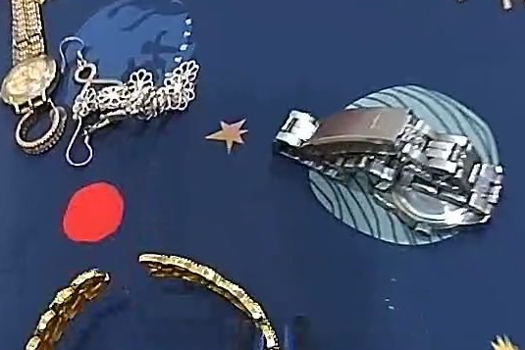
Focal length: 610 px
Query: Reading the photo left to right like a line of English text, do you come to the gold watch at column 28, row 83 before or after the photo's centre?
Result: before
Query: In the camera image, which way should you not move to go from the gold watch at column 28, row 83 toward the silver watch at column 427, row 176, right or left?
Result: left
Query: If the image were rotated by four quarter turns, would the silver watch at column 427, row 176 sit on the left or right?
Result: right
